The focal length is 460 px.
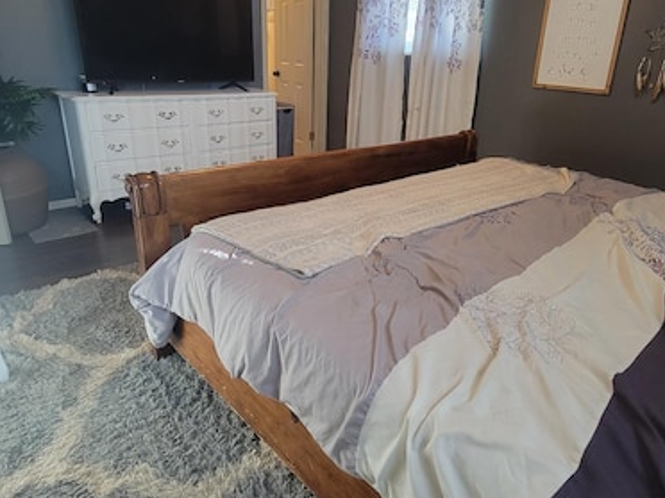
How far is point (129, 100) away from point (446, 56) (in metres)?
2.27

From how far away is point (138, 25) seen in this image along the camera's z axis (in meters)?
3.25

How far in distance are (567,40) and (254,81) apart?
247 cm

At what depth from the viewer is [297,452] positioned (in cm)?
129

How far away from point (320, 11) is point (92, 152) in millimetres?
2429

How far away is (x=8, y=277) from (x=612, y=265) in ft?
9.09

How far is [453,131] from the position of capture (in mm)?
3517

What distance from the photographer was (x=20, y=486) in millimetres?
1404

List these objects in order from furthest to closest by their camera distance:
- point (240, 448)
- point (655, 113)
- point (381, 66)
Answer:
point (381, 66) > point (655, 113) > point (240, 448)

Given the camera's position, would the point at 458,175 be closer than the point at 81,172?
Yes

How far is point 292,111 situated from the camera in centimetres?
431

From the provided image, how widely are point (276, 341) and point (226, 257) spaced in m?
0.36

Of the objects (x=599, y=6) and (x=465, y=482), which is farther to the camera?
(x=599, y=6)

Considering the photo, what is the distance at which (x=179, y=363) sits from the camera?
1867 millimetres

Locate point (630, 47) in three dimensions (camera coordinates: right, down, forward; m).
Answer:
(1.79, -1.21, 2.60)

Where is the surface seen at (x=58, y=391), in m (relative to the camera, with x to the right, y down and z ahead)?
(-0.96, 0.50, 1.74)

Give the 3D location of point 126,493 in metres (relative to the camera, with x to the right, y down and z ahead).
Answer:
(-0.57, 0.69, 1.38)

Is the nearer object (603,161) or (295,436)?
(295,436)

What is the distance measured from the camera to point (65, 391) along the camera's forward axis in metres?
1.74

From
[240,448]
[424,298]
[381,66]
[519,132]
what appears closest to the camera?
[424,298]

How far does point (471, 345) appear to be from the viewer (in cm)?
95

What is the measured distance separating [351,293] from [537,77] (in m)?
2.65

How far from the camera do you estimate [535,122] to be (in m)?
3.12
